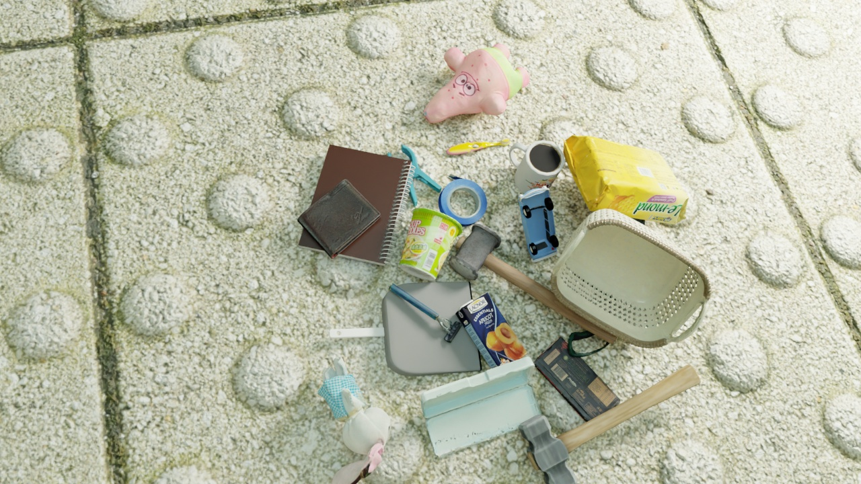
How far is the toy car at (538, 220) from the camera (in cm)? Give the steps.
Opposite edges: (533, 189), (544, 259)
Real span ≈ 13.0 cm
Span in pixels = √((544 - 533)² + (259 - 189)²) = 71 px
Focal length ≈ 620 px
Depth = focal length × real span / span in pixels = 620 × 13.0 / 71 = 113.5 cm
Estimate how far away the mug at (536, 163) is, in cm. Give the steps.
Opposite edges: (509, 158), (564, 158)
Real span ≈ 10.6 cm
Span in pixels = 564 - 509 = 55 px
Depth = focal length × real span / span in pixels = 620 × 10.6 / 55 = 119.5 cm
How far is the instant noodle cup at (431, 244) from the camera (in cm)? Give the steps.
Opposite edges: (440, 212), (414, 276)
Real span ≈ 12.4 cm
Span in pixels = √((440 - 414)² + (276 - 212)²) = 69 px
Depth = focal length × real span / span in pixels = 620 × 12.4 / 69 = 111.4 cm
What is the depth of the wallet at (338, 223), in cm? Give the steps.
Opposite edges: (315, 239), (363, 195)
Real span ≈ 11.8 cm
Span in pixels = √((363 - 315)² + (239 - 195)²) = 65 px
Depth = focal length × real span / span in pixels = 620 × 11.8 / 65 = 112.6 cm
